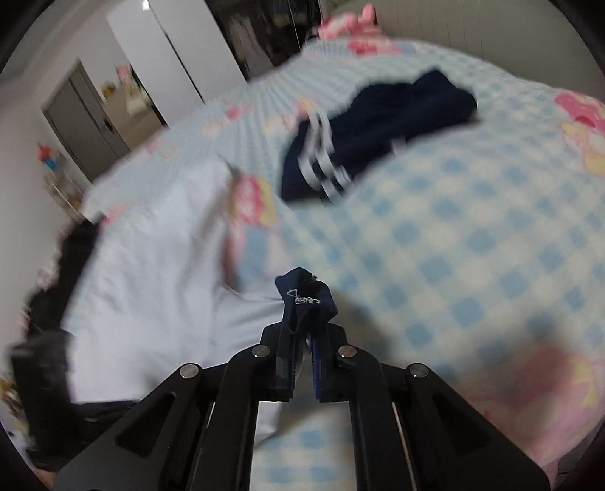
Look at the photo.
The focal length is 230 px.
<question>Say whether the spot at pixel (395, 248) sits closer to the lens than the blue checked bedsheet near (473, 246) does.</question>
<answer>no</answer>
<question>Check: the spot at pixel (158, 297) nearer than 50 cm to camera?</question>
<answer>yes</answer>
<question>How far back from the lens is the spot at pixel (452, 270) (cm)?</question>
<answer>11</answer>
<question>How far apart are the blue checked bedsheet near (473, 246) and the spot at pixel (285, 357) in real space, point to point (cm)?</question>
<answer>11</answer>
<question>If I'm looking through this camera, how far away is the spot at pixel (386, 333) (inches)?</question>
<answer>5</answer>
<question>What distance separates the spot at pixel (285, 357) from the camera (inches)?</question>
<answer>3</answer>
